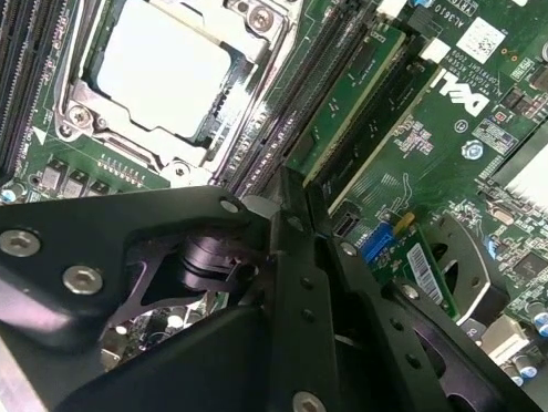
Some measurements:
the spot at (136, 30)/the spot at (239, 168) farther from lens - The spot at (239, 168)
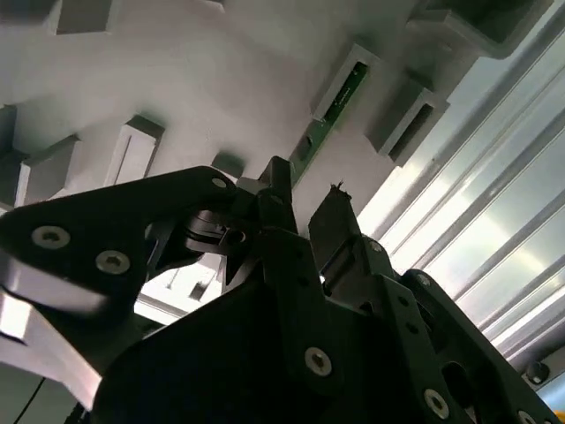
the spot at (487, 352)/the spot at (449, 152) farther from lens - The spot at (449, 152)
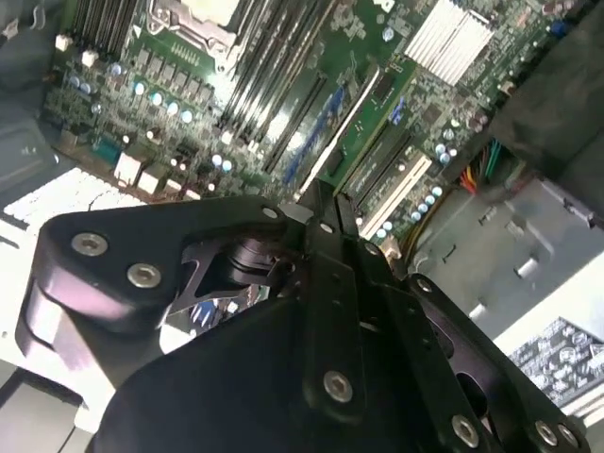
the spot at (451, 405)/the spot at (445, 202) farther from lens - The spot at (445, 202)
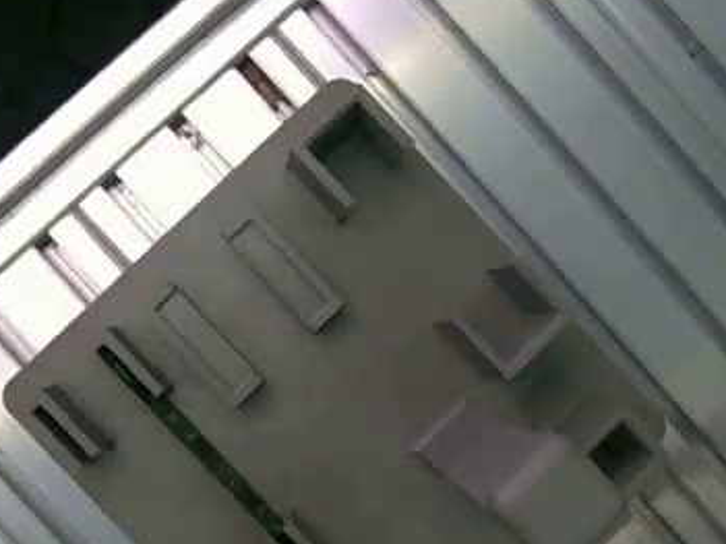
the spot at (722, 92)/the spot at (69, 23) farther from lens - The spot at (69, 23)
